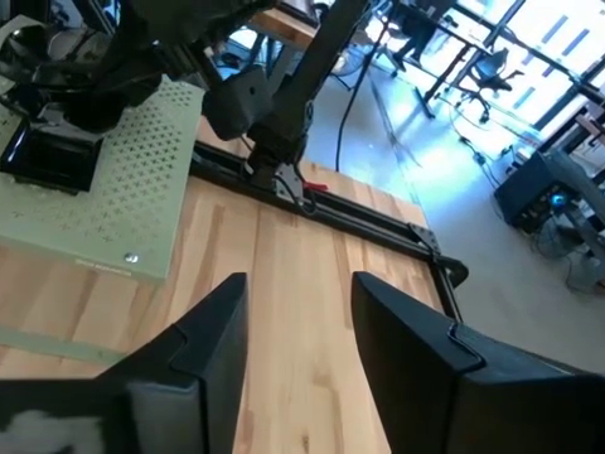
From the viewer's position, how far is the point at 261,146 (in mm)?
639

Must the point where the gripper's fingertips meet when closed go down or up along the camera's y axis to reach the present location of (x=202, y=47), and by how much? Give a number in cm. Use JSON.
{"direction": "up", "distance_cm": 15.1}

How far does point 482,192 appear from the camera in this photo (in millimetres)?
3713

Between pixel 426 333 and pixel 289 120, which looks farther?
pixel 289 120

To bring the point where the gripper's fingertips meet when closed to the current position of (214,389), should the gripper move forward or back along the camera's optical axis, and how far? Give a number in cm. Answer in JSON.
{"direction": "back", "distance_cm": 4.5}

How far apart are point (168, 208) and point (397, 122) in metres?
3.859

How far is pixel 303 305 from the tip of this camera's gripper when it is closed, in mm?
467

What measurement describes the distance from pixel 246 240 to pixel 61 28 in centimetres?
35.4

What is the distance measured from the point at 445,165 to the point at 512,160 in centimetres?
107.5

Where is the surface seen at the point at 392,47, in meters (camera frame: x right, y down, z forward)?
(1.002, -2.016, 4.656)

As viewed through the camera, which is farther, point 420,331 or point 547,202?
point 547,202

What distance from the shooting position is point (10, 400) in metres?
0.033

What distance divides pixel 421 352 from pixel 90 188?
0.325 meters

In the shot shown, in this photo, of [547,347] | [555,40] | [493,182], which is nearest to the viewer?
[547,347]

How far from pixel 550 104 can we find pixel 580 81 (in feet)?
1.406

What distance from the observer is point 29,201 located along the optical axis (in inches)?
11.37

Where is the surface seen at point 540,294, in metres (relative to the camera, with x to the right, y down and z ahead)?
(1.596, 0.455, 2.883)

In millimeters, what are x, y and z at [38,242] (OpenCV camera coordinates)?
(-185, 11, 272)

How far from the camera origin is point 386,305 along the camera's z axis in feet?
0.279

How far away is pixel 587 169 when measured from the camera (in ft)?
12.388

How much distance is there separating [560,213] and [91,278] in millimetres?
3868

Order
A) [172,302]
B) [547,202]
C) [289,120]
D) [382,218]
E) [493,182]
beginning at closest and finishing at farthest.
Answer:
[172,302] < [289,120] < [382,218] < [547,202] < [493,182]

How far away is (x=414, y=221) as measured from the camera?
87.6 centimetres

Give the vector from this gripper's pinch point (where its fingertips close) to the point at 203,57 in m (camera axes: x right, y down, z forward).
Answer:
(-0.076, -0.145, 0.191)

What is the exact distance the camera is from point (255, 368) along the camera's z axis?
1.524ft

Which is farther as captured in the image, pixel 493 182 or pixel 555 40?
pixel 555 40

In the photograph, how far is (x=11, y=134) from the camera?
323 millimetres
